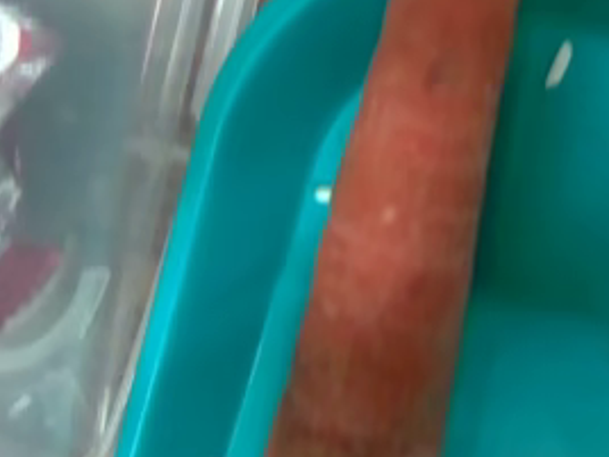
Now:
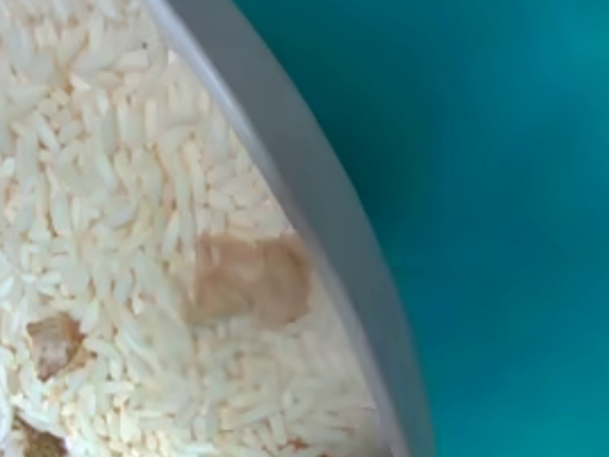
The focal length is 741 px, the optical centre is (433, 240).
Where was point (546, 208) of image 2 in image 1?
out of view
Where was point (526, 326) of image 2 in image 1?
out of view
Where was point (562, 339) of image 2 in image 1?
out of view
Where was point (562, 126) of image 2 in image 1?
out of view
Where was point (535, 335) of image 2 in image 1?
out of view
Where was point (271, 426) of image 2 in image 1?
out of view
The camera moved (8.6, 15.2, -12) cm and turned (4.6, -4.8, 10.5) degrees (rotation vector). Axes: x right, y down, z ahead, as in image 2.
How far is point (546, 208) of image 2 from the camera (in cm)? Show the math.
Same point in image 1: out of view, so can't triangulate
Estimated depth ≈ 22.8 cm
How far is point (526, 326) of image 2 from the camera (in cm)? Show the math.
Same point in image 1: out of view, so can't triangulate
Estimated depth ≈ 23.5 cm
